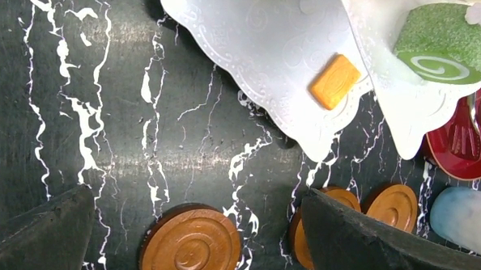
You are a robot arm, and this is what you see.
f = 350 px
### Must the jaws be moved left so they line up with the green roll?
no

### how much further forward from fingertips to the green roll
10.6cm

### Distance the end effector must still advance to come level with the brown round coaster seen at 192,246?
7.4cm

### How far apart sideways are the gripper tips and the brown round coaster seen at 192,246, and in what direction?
left 0.8cm

